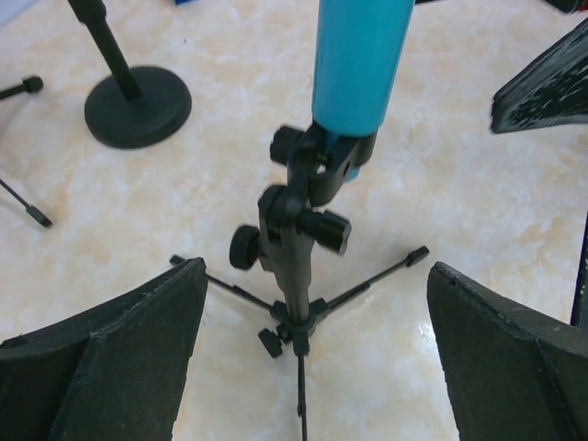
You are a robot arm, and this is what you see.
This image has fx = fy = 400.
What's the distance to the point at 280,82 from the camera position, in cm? Roughly 44.7 cm.
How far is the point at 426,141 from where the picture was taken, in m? Close to 0.397 m.
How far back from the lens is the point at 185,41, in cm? 48.8 cm or so.
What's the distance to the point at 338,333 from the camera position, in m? Estimated at 0.309 m.
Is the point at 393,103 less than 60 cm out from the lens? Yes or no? Yes
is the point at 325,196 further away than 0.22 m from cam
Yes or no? No
